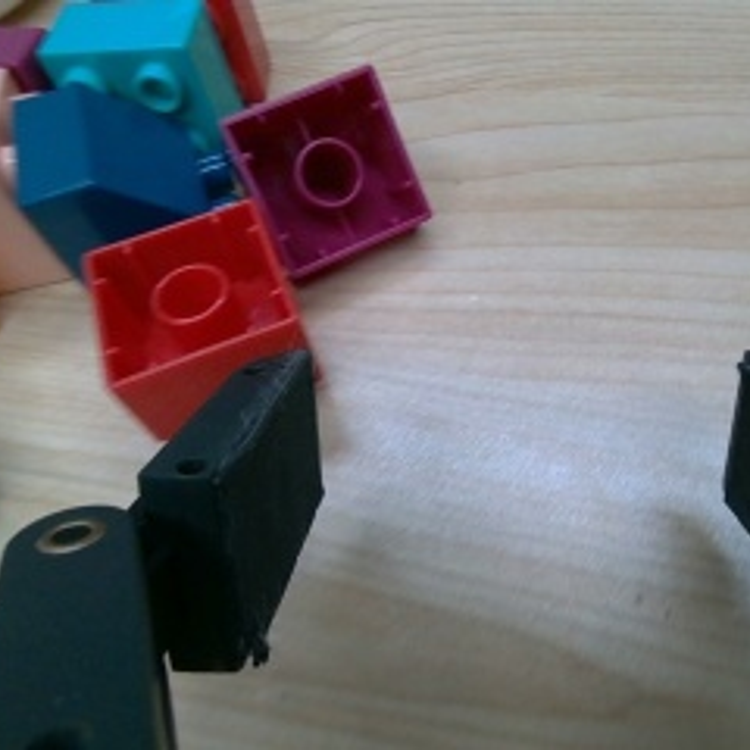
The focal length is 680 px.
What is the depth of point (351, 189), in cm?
13.6
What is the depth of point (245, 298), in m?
0.13
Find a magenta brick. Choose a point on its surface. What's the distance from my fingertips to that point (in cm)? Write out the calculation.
Where the fingertips would meet: at (520, 427), depth: about 11.2 cm
Magenta brick: at (320, 157), depth: about 13.7 cm
Ahead = object depth - fingertip depth = 13.7 - 11.2 = 2.5 cm
Right of the fingertips: about -3.8 cm
Down from the fingertips: about -5.3 cm
Distance = sqrt(ahead^2 + right^2 + down^2) = sqrt(2.5^2 + (-3.8)^2 + (-5.3)^2) = 7.0 cm
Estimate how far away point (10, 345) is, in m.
0.14
